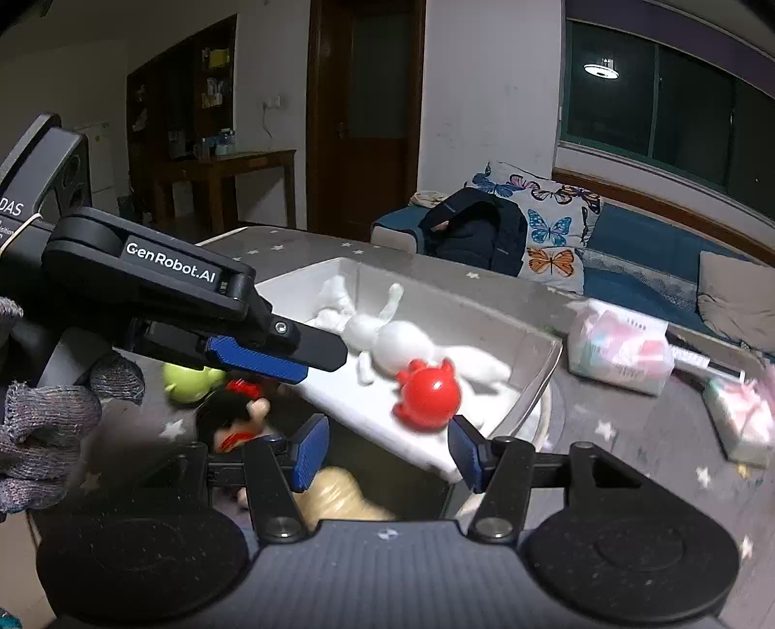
Input: Distance, the round red toy at x=431, y=396 to the round green alien toy at x=187, y=385 in meters?
Output: approximately 0.212 m
Input: Can the hand, opened 0.1 m, get around the round red toy at x=431, y=396? (Y/N)
Output: Y
